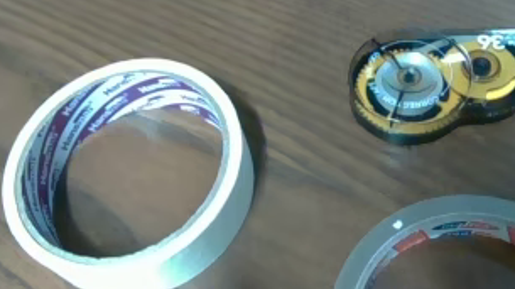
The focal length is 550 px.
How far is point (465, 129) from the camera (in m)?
0.21
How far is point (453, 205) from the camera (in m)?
0.18
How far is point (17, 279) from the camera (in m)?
0.21
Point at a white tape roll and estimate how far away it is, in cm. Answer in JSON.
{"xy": [130, 87], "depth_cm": 22.7}
